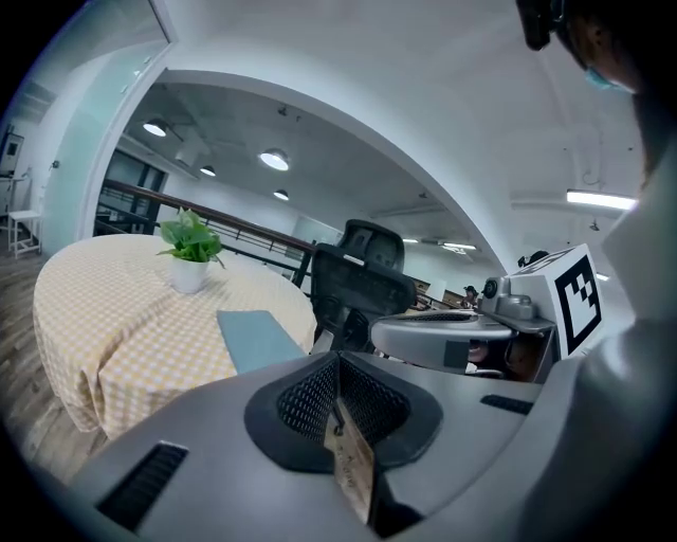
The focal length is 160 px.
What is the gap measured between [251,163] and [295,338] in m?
5.346

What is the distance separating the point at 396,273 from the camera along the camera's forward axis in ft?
1.879

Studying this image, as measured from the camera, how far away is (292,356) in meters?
0.310

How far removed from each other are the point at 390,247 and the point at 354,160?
118.16 inches

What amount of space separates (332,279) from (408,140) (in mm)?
1616

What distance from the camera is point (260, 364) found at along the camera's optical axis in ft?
0.824

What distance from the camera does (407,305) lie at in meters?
0.568

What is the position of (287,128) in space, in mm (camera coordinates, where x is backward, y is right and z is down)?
(-2326, -934, -2682)

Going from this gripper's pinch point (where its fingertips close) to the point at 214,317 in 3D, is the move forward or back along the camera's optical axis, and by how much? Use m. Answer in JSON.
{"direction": "forward", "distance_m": 0.207}

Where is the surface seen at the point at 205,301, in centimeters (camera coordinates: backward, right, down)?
(-35.4, -35.1, 7.8)

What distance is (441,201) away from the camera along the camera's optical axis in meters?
1.730

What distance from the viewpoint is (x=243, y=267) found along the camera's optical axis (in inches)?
30.27

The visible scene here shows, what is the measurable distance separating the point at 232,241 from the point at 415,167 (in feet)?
19.467

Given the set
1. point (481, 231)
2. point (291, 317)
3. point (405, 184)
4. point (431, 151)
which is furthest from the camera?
point (405, 184)

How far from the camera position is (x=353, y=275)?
2.224 feet

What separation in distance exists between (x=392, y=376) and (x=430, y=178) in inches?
78.42

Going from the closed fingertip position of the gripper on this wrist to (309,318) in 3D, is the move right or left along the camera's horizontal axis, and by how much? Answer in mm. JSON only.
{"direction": "left", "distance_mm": 103}

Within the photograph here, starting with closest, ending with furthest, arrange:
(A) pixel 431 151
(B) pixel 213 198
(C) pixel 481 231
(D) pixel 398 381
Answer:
(D) pixel 398 381, (A) pixel 431 151, (C) pixel 481 231, (B) pixel 213 198

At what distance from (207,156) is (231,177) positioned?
1014 mm

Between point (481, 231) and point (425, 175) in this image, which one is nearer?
point (425, 175)

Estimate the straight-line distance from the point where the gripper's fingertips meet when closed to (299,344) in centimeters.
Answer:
31.0

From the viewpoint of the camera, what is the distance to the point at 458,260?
444.3 centimetres

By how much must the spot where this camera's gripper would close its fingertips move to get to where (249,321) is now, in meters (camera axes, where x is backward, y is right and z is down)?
(-0.248, -0.226, 0.069)

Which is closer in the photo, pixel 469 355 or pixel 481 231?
pixel 469 355

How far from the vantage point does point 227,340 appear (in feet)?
0.883

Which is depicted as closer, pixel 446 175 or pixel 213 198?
pixel 446 175

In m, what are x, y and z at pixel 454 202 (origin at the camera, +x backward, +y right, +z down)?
(-1.617, 1.436, -0.849)
